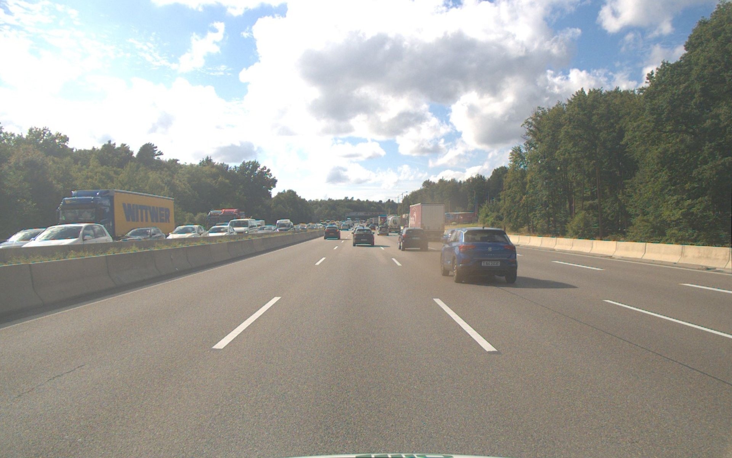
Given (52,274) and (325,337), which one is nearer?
(325,337)

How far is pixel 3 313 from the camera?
10.4 metres

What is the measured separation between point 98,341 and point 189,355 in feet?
5.80

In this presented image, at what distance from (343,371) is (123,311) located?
620 cm

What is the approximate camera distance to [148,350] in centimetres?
766

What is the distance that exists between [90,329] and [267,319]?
2.69 meters

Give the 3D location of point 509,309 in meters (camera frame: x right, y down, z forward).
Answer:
(2.58, 1.51, 11.54)

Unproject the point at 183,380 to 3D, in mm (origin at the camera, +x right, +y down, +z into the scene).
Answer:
(-1876, 1476, 6138)

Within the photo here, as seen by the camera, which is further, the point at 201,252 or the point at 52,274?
the point at 201,252

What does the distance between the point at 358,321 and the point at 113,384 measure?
15.6ft

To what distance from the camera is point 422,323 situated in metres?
10.1

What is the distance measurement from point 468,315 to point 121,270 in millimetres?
9721

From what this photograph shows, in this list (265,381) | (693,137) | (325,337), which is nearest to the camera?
(265,381)

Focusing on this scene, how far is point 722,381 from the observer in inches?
245

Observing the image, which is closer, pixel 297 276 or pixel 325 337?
pixel 325 337

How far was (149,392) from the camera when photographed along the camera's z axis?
5694mm

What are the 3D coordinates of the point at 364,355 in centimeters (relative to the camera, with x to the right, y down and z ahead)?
(-9, 150, 746)

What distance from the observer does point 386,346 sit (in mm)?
8050

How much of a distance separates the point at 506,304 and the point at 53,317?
8413 mm

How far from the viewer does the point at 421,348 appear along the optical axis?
26.0ft

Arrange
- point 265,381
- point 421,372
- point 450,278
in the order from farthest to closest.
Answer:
1. point 450,278
2. point 421,372
3. point 265,381

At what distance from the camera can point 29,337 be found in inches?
340

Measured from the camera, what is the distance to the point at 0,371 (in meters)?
6.49
